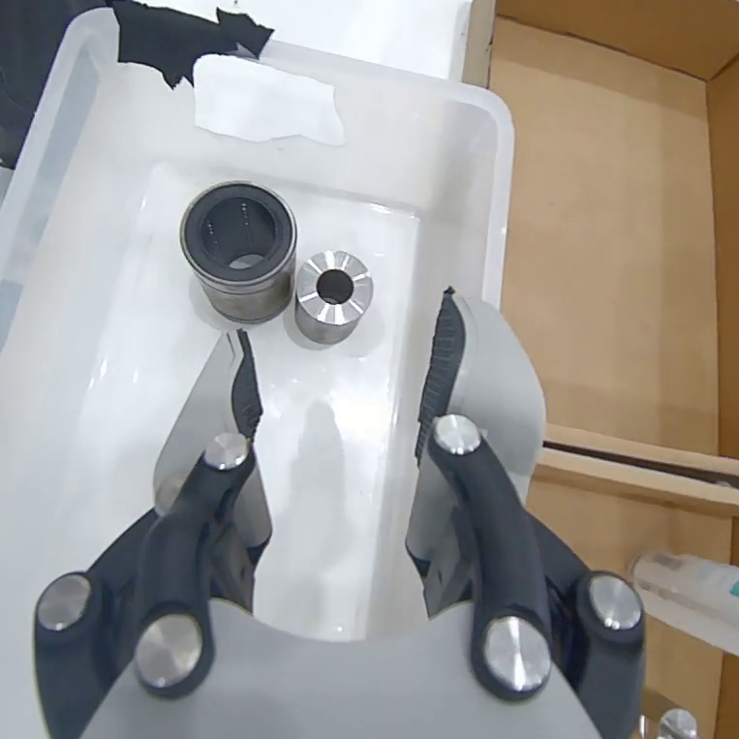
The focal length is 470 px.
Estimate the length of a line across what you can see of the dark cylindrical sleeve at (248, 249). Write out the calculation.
Real span: about 5.0 cm
Edges: (195, 276), (296, 226)
Apparent span = sqrt((296 - 195)^2 + (276 - 226)^2) = 113 px
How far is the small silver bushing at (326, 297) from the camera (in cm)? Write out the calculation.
Real span: about 3.8 cm
Edges: (295, 296), (372, 299)
Apparent span = sqrt((372 - 295)^2 + (299 - 296)^2) = 77 px
Distance = focal length * real span / apparent span = 470 * 3.8 / 77 = 23.2 cm
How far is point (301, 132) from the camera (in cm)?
24.6
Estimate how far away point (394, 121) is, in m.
0.229
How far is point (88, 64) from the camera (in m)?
0.198
